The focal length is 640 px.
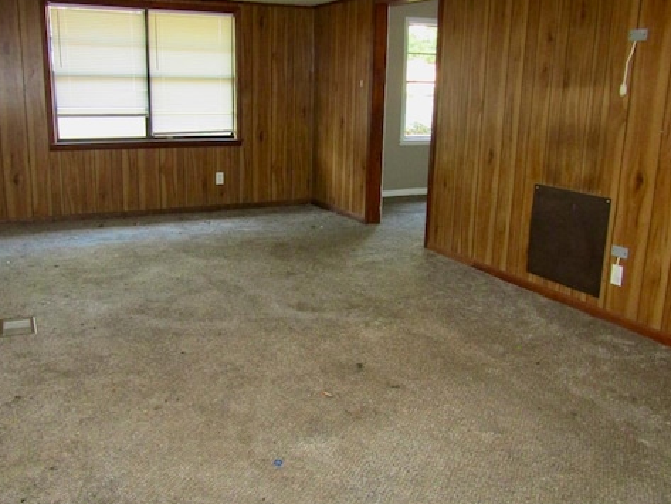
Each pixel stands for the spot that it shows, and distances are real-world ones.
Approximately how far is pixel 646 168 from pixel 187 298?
9.19 feet

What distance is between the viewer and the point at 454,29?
4.84 meters

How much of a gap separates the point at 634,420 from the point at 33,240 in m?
4.69

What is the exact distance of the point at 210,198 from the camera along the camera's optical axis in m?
6.79

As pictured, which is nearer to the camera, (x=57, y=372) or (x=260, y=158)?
(x=57, y=372)

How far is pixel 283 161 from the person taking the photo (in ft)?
23.2

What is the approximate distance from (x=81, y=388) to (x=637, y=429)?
240 cm

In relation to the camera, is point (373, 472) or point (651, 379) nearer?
point (373, 472)

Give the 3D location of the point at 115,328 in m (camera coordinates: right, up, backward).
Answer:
(-1.23, -0.43, -3.57)

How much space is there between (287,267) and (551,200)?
1908mm

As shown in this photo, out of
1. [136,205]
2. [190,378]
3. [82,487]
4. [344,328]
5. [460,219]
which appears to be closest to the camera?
[82,487]

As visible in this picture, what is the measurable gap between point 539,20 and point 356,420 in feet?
9.44

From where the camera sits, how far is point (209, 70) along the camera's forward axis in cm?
658

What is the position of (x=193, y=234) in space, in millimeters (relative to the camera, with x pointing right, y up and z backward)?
(-1277, 155, -5734)

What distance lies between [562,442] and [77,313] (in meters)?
2.72

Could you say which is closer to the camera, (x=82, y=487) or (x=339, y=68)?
(x=82, y=487)

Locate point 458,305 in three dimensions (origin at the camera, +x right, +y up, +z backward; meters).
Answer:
(0.78, -0.34, -4.09)

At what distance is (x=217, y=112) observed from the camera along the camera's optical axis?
22.1 feet

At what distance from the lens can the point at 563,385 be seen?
10.1ft

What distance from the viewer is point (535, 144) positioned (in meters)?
4.26

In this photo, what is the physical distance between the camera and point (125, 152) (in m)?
6.30

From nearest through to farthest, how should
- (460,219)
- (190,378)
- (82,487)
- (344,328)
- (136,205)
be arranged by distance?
(82,487) → (190,378) → (344,328) → (460,219) → (136,205)

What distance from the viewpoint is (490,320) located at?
387cm
